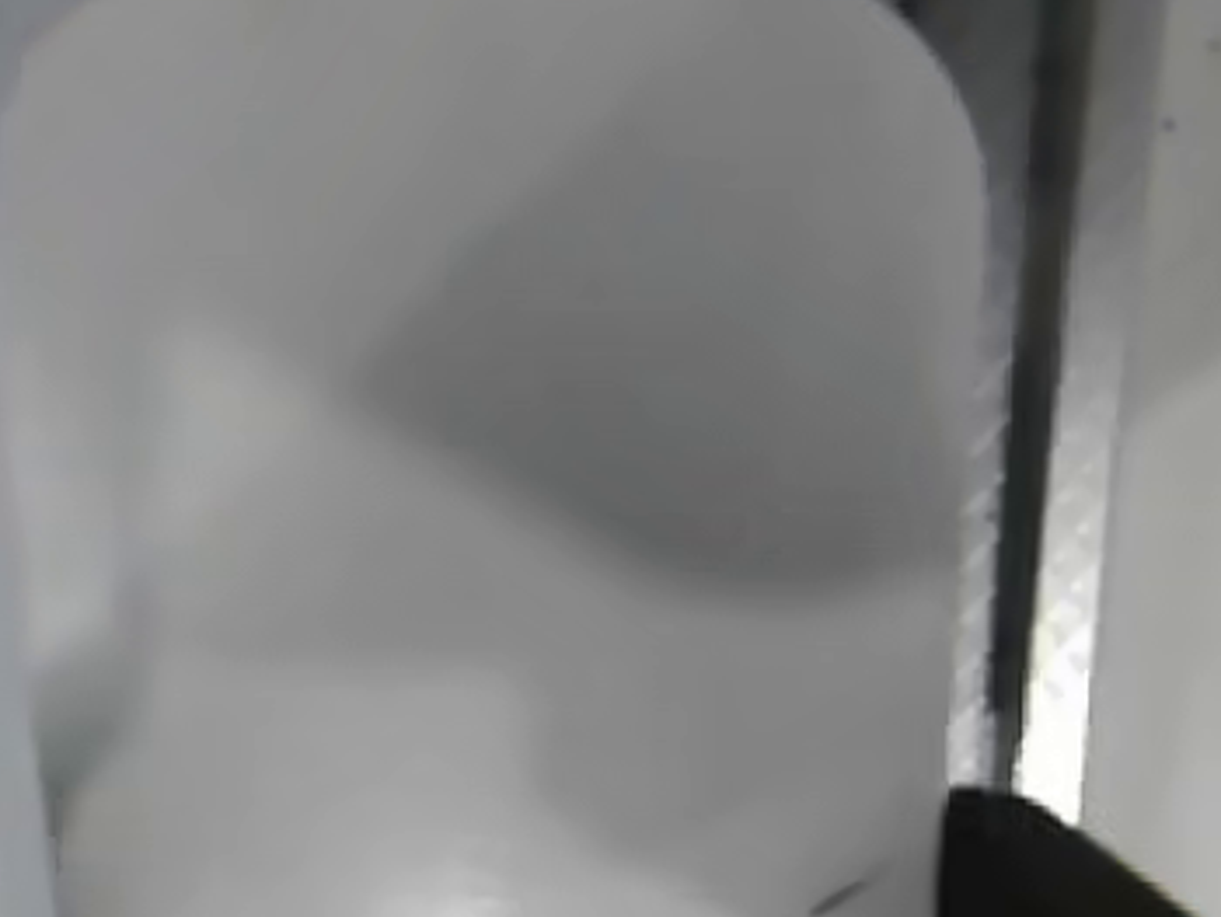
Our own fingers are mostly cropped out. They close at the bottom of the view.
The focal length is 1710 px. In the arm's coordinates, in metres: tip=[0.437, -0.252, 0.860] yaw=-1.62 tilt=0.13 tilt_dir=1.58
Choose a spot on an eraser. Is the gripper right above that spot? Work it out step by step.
Eraser: pixel (504, 723)
Where the gripper would land: (439, 899)
Error right in the image: about 0.004 m
Error up in the image: about 0.013 m
Image right, in the arm's axes = (cos(yaw), sin(yaw)) = (cos(-1.62), sin(-1.62)) = (-0.049, -0.999)
Image up, in the arm's axes = (-sin(yaw), cos(yaw)) = (0.999, -0.049)
Move = error right * image right + error up * image up = 0.004 * (-0.049, -0.999) + 0.013 * (0.999, -0.049) = (0.013, -0.005) m
Target = tip + move = (0.437, -0.252) + (0.013, -0.005) = (0.450, -0.257) m
Length of the move = sqrt(0.013^2 + (-0.005)^2) = 0.014 m
Lined up (within 0.02 m)? 0.014 < 0.02, so yes
